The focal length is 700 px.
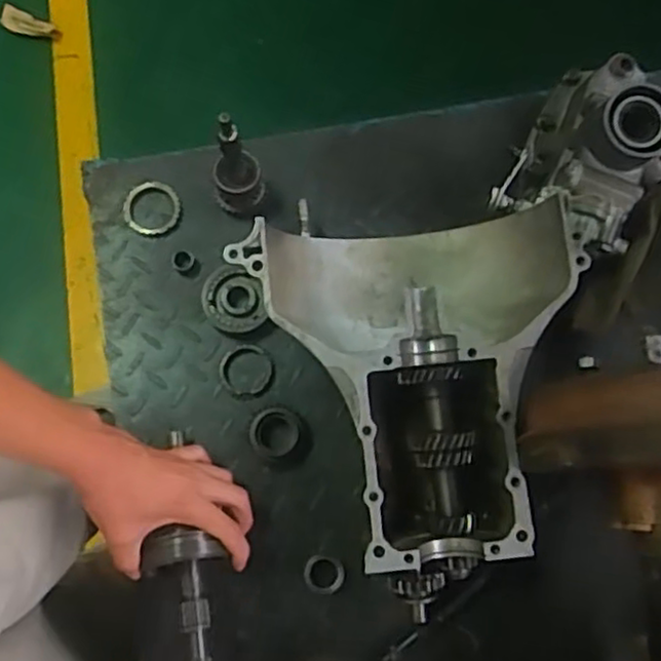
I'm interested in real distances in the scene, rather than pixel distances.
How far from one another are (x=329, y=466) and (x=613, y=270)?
33.0 centimetres

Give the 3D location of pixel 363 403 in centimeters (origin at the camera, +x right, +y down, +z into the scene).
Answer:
(2.7, 6.0, 56.8)

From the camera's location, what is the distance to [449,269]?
0.70 metres

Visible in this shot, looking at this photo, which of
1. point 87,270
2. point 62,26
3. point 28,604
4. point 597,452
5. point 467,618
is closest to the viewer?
point 597,452

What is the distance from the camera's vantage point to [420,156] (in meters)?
0.74

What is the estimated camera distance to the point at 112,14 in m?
1.66

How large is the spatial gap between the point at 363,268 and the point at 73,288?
0.91 meters

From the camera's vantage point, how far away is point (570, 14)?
5.754ft

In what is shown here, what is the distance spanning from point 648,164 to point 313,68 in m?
1.21

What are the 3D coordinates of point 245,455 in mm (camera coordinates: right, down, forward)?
(-82, 121, 673)

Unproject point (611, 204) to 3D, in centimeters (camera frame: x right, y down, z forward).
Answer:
(25.2, -11.3, 62.6)

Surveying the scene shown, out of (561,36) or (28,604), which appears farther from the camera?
(561,36)

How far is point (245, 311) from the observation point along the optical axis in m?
0.68

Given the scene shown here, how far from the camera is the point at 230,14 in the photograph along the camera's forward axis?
1.68 metres

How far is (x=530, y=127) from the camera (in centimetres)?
72.9

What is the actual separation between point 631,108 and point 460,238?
0.19 m

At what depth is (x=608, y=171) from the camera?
63.5 cm

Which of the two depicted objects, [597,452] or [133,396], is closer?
[597,452]

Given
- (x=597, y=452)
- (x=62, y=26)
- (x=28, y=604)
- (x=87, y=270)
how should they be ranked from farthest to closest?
(x=62, y=26)
(x=87, y=270)
(x=28, y=604)
(x=597, y=452)

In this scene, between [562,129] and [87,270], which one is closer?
[562,129]

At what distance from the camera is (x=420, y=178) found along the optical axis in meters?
0.73

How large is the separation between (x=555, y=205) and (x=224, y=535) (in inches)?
15.83

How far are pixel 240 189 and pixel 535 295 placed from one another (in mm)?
300
